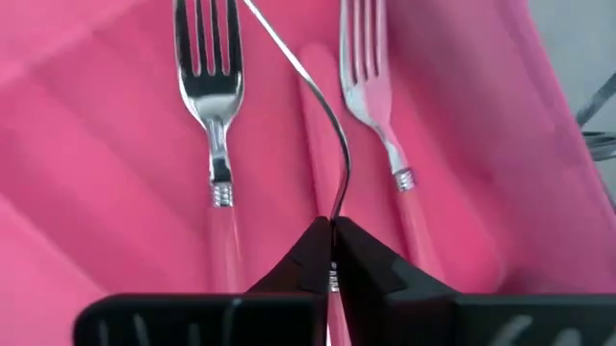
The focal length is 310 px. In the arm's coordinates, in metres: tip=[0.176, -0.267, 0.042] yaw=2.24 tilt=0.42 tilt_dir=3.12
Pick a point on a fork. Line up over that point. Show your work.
Fork: pixel (347, 165)
Spot straight below the gripper: (304, 209)
Gap right in the picture ≈ 0.021 m
Gap up in the picture ≈ 0.022 m
Picture right, in the arm's axes = (cos(yaw), sin(yaw)) = (cos(2.24), sin(2.24)) = (-0.620, 0.784)
Picture up, in the arm's axes = (-sin(yaw), cos(yaw)) = (-0.784, -0.620)
Move = gap right × picture right + gap up × picture up = 0.021 × (-0.620, 0.784) + 0.022 × (-0.784, -0.620) = (-0.030, 0.003) m
Goal = tip + move = (0.176, -0.267) + (-0.030, 0.003) = (0.146, -0.264) m
Length of the move = √((-0.030)² + 0.003²) = 0.030 m
Lined up to begin with (within 0.02 m)? 0.030 ≥ 0.02, so no
